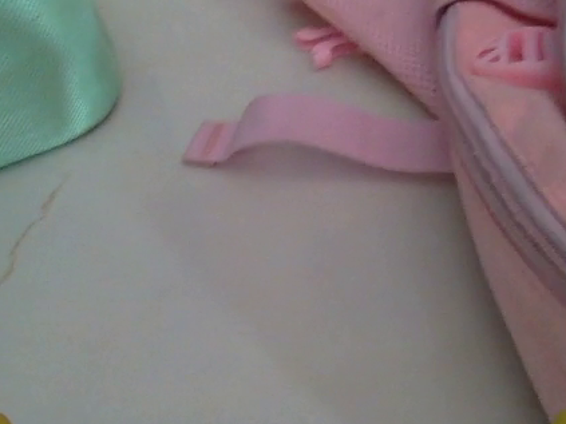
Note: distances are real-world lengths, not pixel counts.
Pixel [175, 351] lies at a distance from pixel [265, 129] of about 9.1cm.
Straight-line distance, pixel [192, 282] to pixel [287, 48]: 14.4cm.
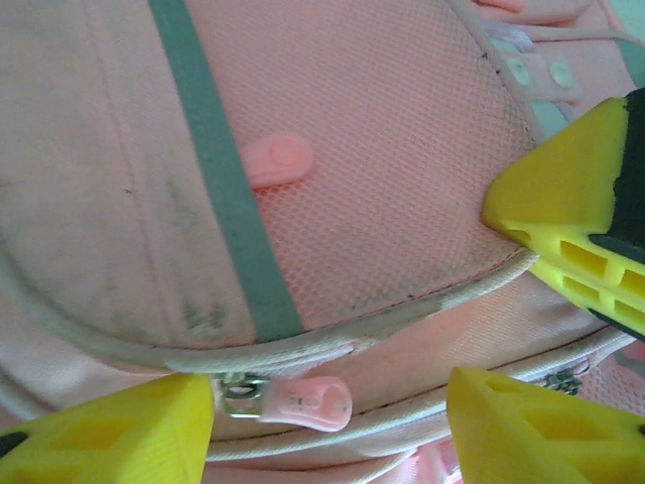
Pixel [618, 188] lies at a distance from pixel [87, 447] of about 10.9cm.
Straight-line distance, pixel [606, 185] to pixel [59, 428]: 11.0cm.
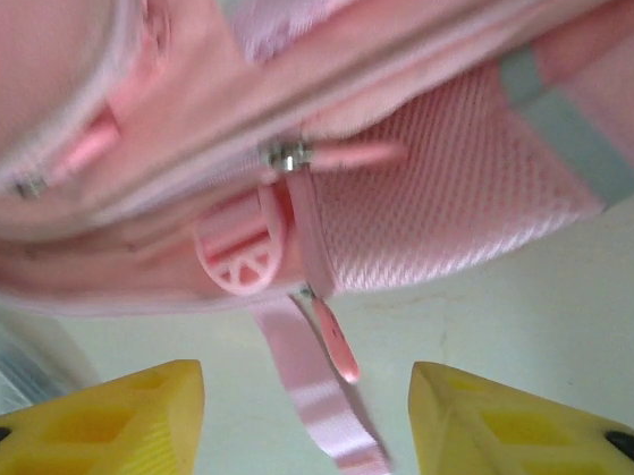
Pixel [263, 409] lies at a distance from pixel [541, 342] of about 13.5cm.
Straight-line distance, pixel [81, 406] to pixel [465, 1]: 12.2cm.
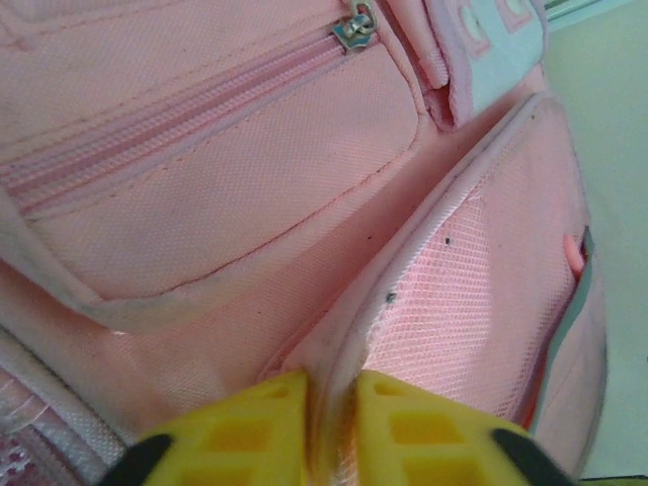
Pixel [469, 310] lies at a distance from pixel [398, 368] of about 3.9cm.
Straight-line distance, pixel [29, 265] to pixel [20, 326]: 1.2cm.
